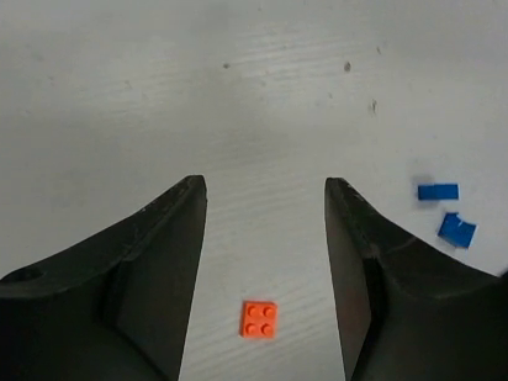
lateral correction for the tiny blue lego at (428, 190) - Right
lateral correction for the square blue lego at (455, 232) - Right
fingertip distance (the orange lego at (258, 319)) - 4in
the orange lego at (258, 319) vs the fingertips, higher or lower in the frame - Lower
